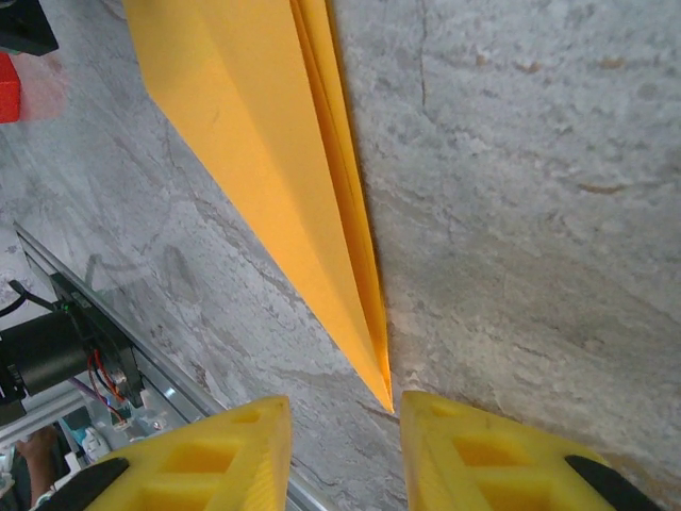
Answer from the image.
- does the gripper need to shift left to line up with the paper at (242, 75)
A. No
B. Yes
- B
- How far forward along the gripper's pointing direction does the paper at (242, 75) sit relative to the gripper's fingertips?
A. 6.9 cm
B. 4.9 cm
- B
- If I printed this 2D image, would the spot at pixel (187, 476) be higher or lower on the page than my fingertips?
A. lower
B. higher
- A
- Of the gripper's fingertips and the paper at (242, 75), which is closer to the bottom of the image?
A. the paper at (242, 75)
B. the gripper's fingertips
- B
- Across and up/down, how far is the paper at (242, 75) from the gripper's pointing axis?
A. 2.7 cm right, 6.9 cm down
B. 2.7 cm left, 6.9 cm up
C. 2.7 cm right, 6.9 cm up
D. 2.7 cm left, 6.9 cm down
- B
